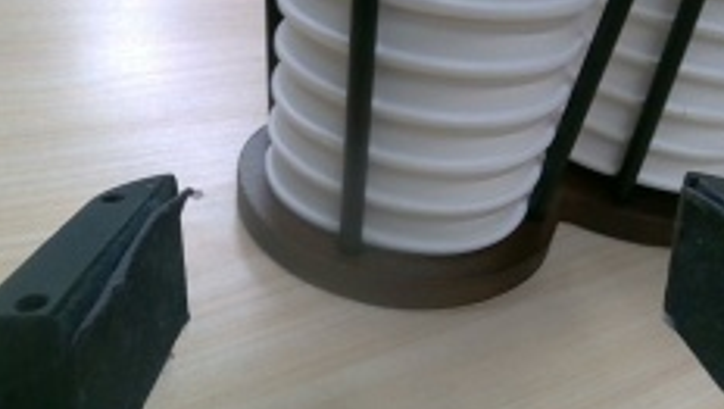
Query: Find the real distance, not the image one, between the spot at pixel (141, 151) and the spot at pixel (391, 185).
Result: Roughly 10.3 centimetres.
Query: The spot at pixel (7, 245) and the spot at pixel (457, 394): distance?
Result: Roughly 13.0 centimetres.
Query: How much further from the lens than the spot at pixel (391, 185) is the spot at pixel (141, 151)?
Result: Roughly 5.4 centimetres.
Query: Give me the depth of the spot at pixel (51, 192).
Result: Roughly 21.3 centimetres.
